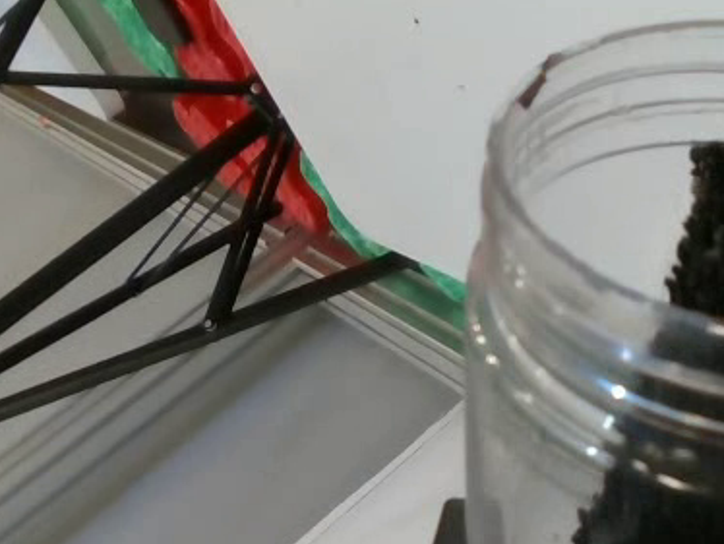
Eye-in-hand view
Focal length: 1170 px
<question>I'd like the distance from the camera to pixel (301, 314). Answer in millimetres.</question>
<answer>1203 millimeters.</answer>
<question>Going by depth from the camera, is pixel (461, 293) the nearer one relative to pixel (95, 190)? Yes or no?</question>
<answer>Yes.</answer>
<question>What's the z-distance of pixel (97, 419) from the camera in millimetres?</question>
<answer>1134 millimeters.</answer>
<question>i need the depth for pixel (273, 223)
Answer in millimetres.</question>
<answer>1249 millimeters.</answer>
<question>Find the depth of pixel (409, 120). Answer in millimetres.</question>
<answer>649 millimeters.</answer>
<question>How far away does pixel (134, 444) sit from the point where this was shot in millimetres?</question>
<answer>1138 millimeters.</answer>
